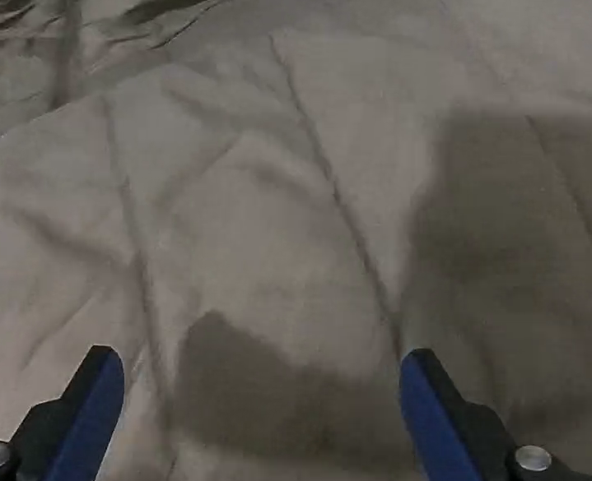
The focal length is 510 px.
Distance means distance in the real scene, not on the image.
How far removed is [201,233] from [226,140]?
0.125ft

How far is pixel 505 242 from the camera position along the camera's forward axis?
5.60 inches

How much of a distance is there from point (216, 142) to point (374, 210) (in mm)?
64

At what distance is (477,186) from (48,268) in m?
0.148

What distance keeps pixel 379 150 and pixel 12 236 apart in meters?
0.140

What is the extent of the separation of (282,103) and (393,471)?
0.135m

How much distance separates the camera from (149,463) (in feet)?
0.465

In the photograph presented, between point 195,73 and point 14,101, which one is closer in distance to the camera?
point 195,73

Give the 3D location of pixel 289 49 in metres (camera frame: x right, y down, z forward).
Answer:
(-0.002, -0.078, 0.196)

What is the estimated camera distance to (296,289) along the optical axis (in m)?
0.155

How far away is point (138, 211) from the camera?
0.564ft

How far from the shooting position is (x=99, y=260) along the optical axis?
0.165 meters

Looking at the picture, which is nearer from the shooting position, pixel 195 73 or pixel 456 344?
pixel 456 344

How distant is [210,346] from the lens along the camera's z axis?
5.90 inches

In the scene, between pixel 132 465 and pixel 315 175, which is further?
pixel 315 175

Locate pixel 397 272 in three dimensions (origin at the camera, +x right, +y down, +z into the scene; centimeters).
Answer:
(3.1, 1.0, 15.2)

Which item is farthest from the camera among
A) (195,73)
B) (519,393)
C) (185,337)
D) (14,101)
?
(14,101)

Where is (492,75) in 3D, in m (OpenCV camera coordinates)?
(0.071, -0.058, 0.164)

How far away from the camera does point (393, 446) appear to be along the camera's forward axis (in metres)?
0.138

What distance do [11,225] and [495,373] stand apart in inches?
7.02

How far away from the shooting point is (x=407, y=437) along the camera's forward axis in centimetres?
13.8

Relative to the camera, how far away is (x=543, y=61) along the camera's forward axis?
15.9cm

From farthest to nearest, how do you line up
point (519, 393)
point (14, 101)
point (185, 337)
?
1. point (14, 101)
2. point (185, 337)
3. point (519, 393)
